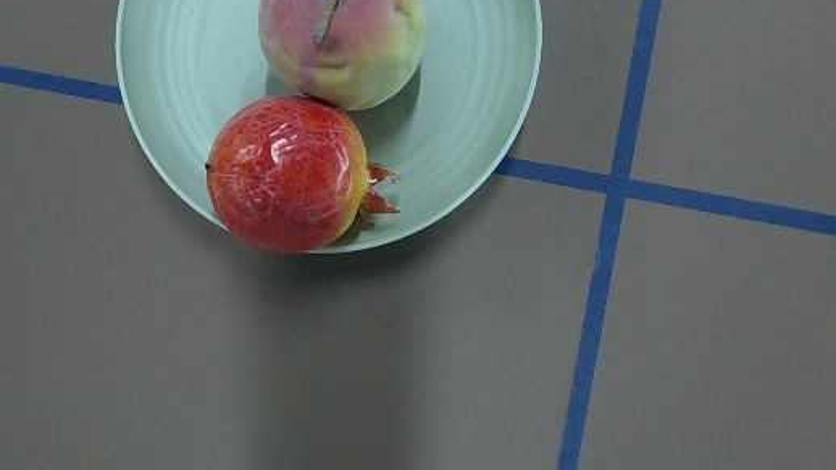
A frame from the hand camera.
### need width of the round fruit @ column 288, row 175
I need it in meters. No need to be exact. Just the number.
0.08

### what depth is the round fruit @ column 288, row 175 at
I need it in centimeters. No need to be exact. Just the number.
35

